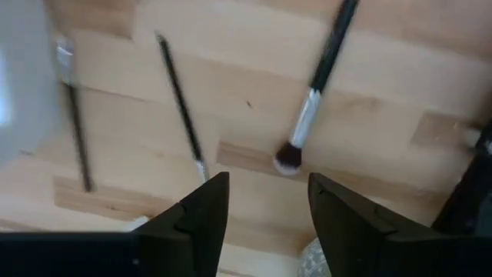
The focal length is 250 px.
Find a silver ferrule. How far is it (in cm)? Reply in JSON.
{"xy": [311, 103], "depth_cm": 20.3}
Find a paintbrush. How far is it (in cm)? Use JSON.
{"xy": [287, 160], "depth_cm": 22.4}
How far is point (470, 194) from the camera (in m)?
0.21
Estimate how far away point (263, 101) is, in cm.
20.5
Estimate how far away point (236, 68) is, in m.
0.20
